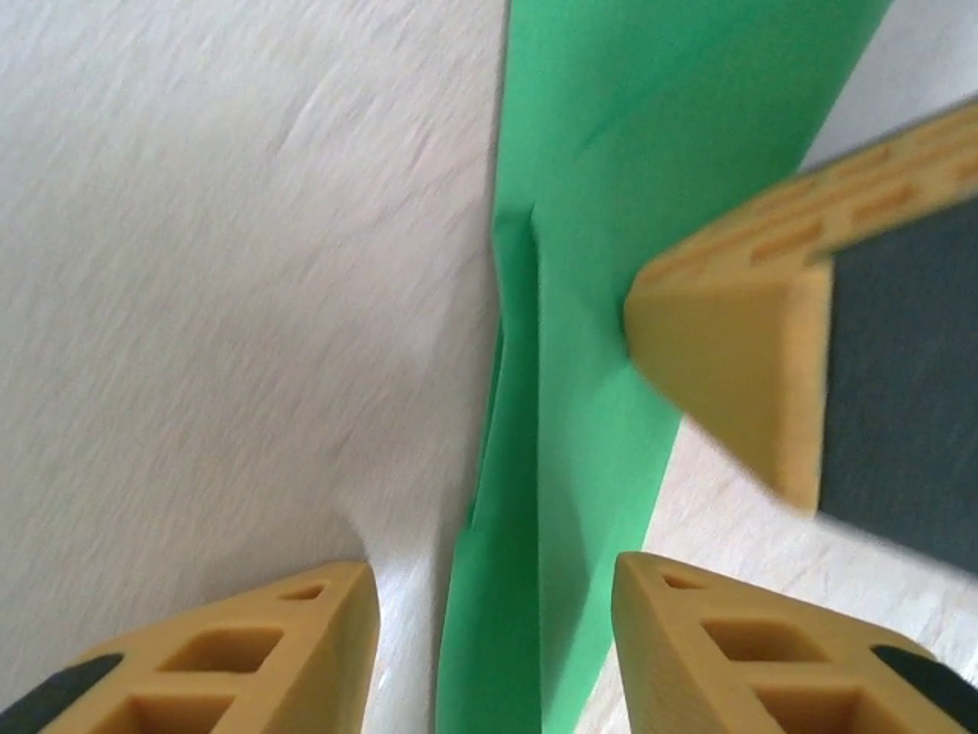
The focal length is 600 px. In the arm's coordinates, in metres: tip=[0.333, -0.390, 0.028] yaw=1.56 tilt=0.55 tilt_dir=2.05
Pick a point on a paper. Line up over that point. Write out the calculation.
Paper: at (653, 113)
Going straight down, the gripper lands at: (467, 559)
Offset right in the picture ≈ 0.033 m
Offset up in the picture ≈ 0.073 m
Picture right, in the arm's axes = (cos(yaw), sin(yaw)) = (cos(1.56), sin(1.56)) = (0.011, 1.000)
Picture up, in the arm's axes = (-sin(yaw), cos(yaw)) = (-1.000, 0.011)
Move = offset right × picture right + offset up × picture up = 0.033 × (0.011, 1.000) + 0.073 × (-1.000, 0.011) = (-0.073, 0.034) m
Goal = tip + move = (0.333, -0.390) + (-0.073, 0.034) = (0.260, -0.356) m
Distance to move = √((-0.073)² + 0.034²) = 0.081 m
Lined up to begin with (within 0.02 m)? 0.081 ≥ 0.02, so no
